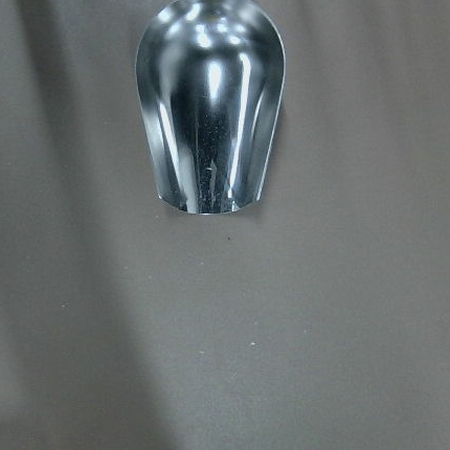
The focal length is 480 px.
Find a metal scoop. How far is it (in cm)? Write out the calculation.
Position in the image: (209, 105)
Endpoints: (137, 81), (284, 81)
Apparent span = 284 − 137 = 147 px
Physical span ≈ 9.5 cm
Distance from the camera = focal length × physical span ÷ apparent span = 480 × 9.5 ÷ 147 = 31.0 cm
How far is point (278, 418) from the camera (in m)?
0.359
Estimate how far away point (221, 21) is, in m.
0.302
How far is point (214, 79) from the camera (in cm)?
31.0
